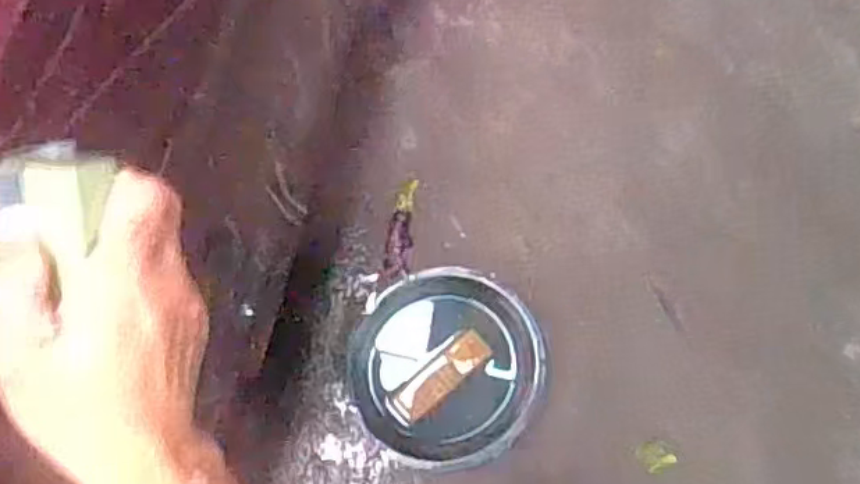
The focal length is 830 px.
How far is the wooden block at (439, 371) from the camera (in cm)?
125.6
